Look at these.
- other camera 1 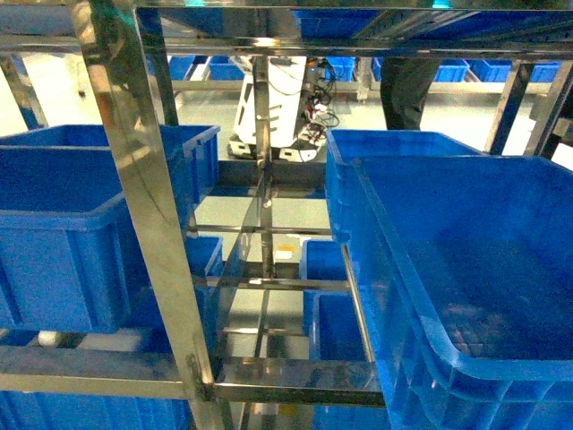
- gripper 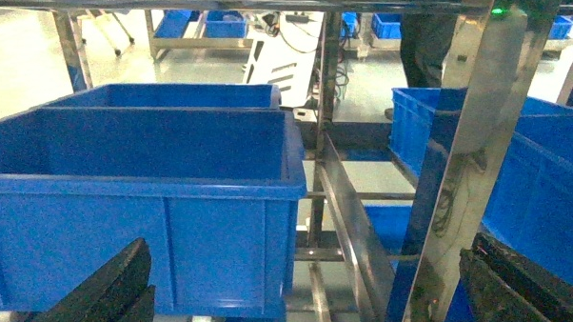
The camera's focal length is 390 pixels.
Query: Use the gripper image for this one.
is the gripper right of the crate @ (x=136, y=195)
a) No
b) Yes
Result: b
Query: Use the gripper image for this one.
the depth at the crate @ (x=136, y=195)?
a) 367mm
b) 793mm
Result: a
